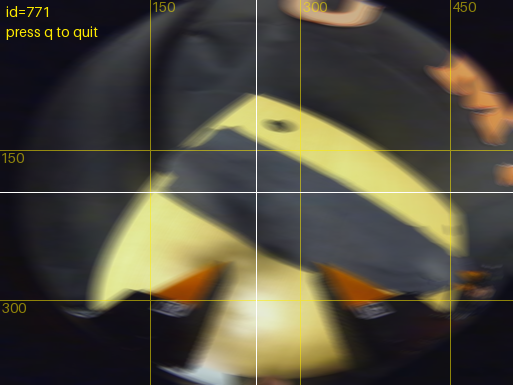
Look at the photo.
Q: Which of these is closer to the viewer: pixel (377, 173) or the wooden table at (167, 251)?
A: wooden table at (167, 251)
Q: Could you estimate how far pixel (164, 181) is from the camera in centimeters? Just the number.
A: 26.9
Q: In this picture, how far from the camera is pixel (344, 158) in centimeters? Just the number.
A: 37.4
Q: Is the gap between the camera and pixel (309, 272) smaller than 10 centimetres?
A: no
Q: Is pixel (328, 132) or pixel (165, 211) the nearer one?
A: pixel (165, 211)
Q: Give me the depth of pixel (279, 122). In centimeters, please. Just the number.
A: 39.9
